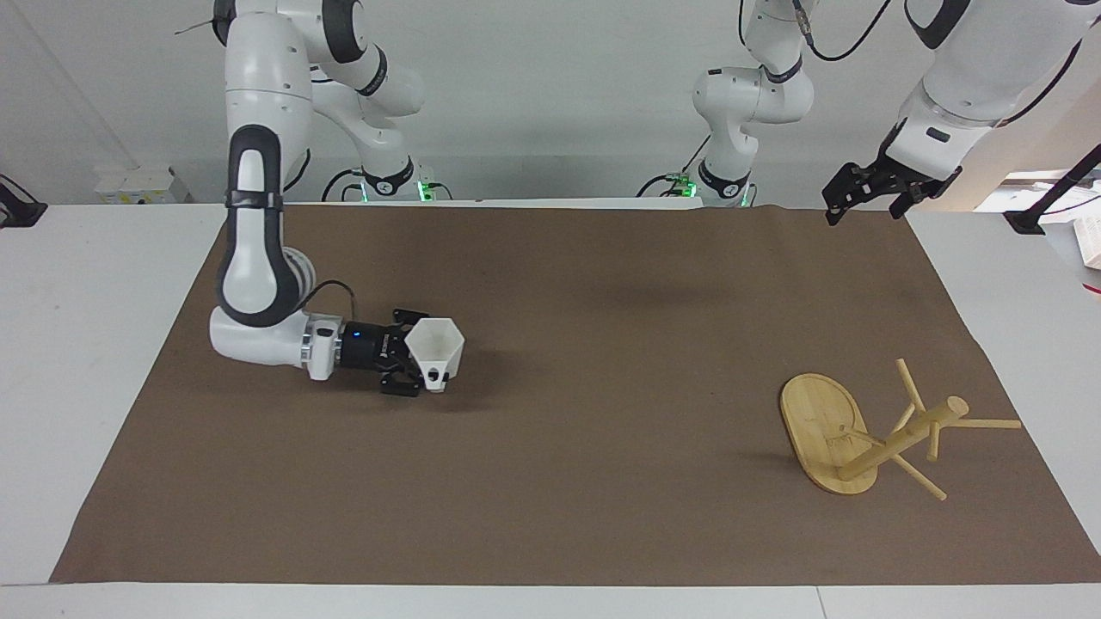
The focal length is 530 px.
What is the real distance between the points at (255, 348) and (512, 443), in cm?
42.5
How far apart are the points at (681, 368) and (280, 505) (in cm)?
72.4
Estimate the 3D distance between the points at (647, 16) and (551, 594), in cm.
146.4
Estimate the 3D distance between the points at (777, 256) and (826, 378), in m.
0.30
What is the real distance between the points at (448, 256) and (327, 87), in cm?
41.5
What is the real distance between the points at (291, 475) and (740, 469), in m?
0.74
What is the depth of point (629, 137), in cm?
183.5
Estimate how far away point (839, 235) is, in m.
1.21
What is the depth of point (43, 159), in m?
1.80
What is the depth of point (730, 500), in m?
0.86
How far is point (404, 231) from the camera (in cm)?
119.8
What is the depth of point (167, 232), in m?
1.18
